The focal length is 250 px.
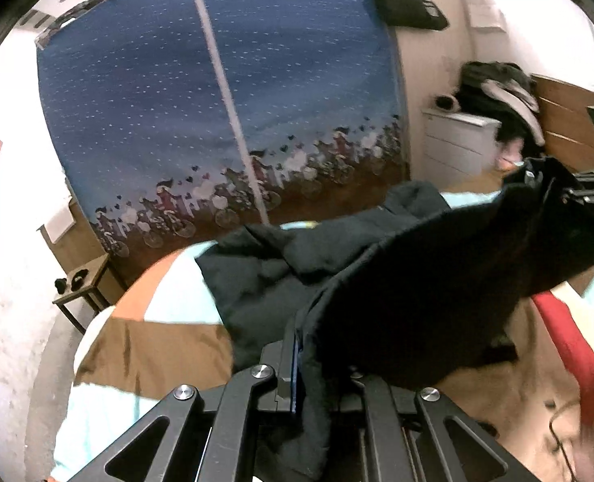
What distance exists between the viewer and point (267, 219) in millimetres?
1039

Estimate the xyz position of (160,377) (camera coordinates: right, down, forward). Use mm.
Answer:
(-210, 202, 295)

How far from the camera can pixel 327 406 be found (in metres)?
0.068

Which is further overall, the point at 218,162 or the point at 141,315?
the point at 218,162

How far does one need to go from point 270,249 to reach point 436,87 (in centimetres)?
133.0

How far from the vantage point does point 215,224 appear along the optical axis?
3.212 ft

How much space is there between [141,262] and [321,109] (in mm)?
1023

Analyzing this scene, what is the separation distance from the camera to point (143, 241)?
945 millimetres

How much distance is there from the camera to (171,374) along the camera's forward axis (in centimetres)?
30.1

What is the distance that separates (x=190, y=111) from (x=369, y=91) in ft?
2.414

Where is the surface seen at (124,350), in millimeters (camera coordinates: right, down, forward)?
(-295, 179, 315)

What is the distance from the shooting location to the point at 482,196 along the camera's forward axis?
1.844ft

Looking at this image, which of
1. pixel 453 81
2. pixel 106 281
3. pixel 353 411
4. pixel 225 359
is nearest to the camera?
pixel 353 411

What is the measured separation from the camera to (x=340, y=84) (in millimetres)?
863

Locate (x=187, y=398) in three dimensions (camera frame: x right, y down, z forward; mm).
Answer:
(-34, 47, 59)

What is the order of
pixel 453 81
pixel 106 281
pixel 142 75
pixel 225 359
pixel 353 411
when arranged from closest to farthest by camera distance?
pixel 353 411 < pixel 225 359 < pixel 142 75 < pixel 106 281 < pixel 453 81

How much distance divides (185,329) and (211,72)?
0.837 meters

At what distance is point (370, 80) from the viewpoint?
0.895 metres

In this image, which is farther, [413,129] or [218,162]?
[413,129]

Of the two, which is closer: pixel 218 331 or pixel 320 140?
pixel 218 331

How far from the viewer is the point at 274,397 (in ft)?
0.223

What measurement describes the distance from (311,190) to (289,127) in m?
0.284
